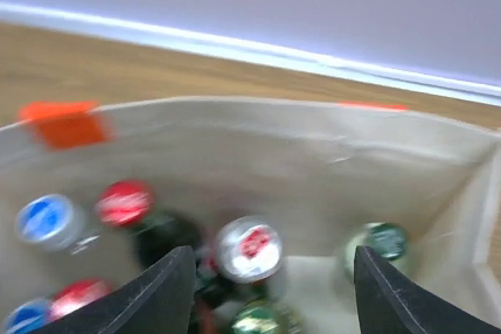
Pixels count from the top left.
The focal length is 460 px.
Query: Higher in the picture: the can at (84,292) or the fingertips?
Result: the fingertips
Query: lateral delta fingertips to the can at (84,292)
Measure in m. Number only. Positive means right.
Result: -0.082
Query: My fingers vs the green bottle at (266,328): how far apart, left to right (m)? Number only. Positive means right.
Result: -0.009
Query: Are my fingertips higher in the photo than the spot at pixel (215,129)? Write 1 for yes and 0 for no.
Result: 0
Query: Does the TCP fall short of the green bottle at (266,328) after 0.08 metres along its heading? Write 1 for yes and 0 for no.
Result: 0
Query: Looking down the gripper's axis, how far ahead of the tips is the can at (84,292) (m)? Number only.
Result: 0.013
